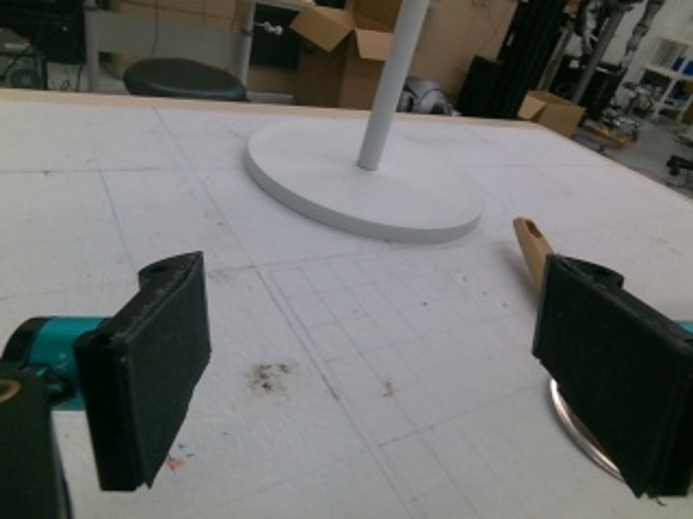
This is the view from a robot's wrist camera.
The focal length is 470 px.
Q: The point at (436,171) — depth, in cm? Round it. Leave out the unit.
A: 45
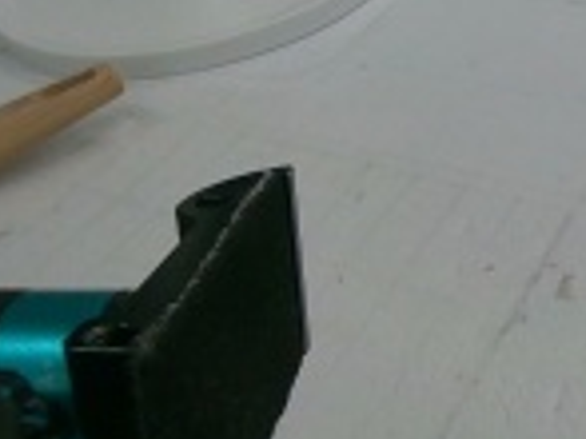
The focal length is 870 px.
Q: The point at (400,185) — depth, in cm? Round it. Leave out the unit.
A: 30
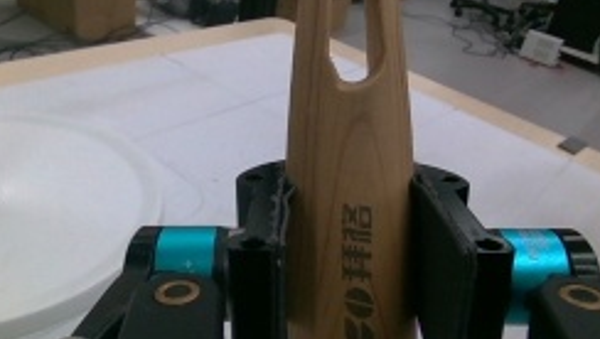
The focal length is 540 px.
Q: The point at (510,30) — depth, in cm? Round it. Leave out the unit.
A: 343
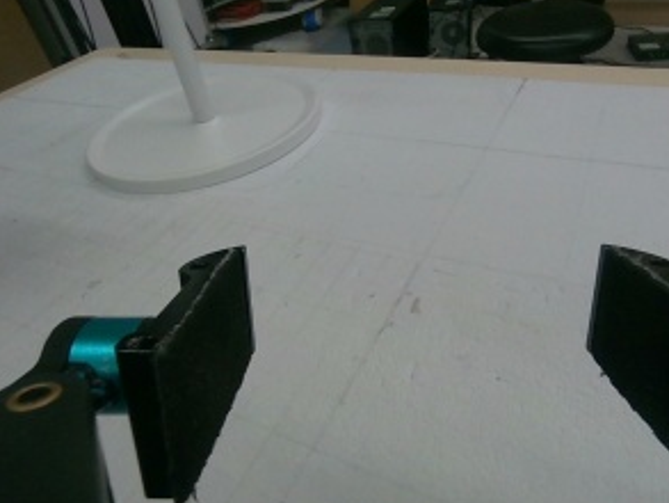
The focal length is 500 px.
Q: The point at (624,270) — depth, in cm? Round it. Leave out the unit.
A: 9
